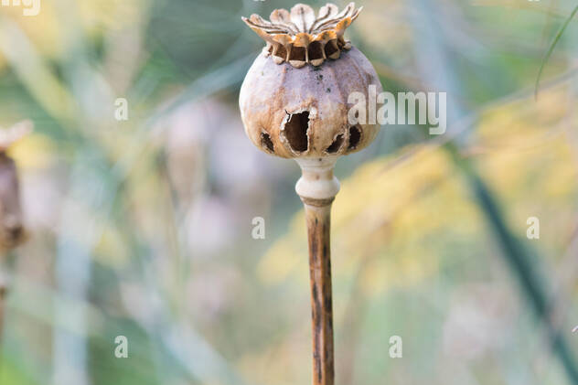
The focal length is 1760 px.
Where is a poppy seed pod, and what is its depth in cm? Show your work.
Position in the image: (306, 86)
Edges: (304, 3), (304, 168)
Size in pixels = 168 - 3 = 165 px
True size ~ 4.6 cm
Distance from the camera = focal length * true size / size in pixels = 1760 * 4.6 / 165 = 49.1 cm
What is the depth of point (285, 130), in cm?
48.6
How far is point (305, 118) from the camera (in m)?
0.484
